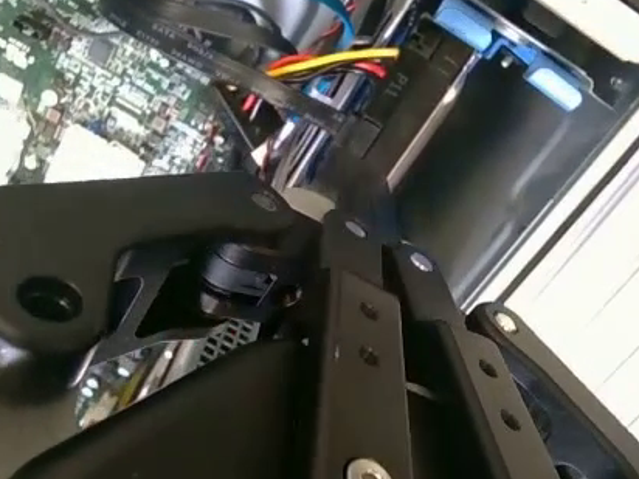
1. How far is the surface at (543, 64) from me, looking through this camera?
Roughly 16.6 centimetres.
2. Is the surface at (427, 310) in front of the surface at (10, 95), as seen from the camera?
Yes.
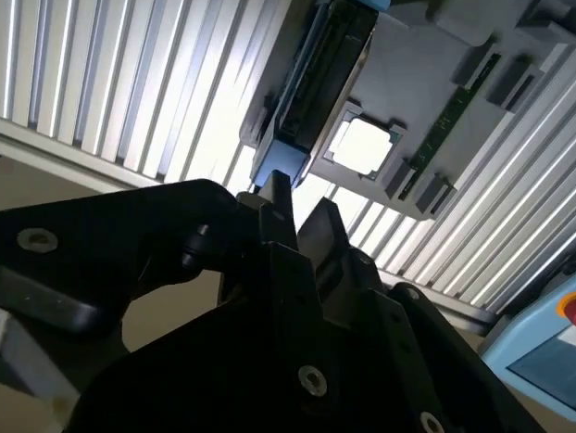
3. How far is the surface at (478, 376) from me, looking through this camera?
Roughly 8.8 centimetres.
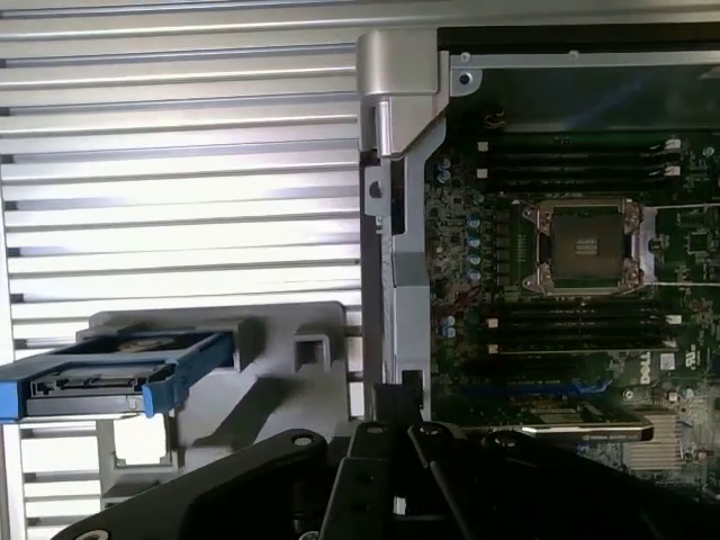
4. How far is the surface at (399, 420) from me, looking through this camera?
Roughly 13.5 centimetres.
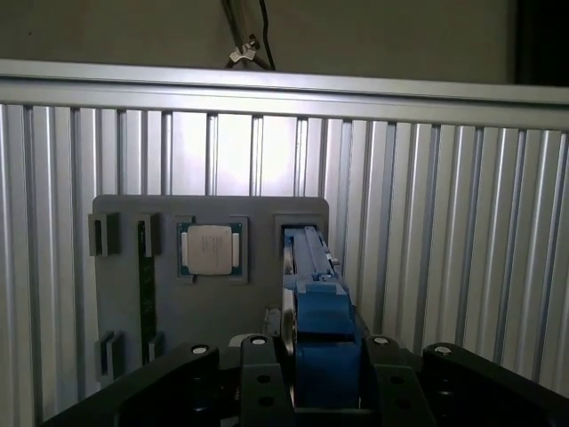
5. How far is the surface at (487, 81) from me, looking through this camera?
Roughly 109.2 centimetres.
